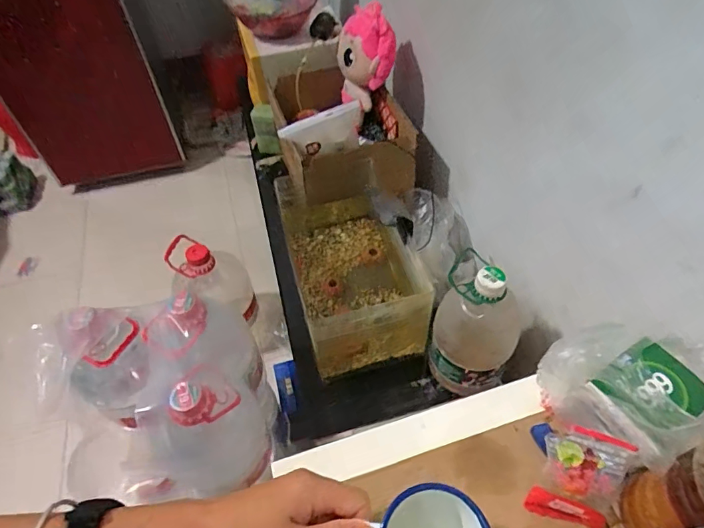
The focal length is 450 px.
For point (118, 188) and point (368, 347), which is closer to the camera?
point (368, 347)

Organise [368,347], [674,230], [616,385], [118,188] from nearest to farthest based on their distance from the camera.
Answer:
[616,385] < [674,230] < [368,347] < [118,188]

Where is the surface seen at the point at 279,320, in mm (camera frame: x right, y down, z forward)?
(-236, 182, 1458)

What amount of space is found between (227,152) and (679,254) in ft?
5.870

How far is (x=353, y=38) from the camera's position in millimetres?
1111

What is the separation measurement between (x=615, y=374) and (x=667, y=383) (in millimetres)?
46

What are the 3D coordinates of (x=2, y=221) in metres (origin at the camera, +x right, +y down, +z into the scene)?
(-1.417, -0.174, 1.827)

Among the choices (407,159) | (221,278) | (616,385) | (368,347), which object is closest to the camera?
(616,385)

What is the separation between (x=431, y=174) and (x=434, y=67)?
428mm

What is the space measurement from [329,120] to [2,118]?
1887mm

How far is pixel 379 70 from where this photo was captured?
1117 millimetres

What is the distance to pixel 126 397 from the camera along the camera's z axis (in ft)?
2.721

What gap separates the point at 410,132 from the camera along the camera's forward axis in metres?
1.089

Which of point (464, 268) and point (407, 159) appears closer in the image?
point (464, 268)

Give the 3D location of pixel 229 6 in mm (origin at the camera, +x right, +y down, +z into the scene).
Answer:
(-316, -667, 1166)

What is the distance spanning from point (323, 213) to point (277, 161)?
0.425 meters

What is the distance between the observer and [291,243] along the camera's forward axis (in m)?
1.100

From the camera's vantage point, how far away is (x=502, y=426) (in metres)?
0.466

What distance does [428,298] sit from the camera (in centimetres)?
81.2

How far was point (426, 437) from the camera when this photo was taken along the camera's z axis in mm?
463

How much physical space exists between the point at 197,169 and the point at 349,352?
4.532 feet

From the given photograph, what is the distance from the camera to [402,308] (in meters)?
0.814

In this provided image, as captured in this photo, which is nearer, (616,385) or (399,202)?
(616,385)
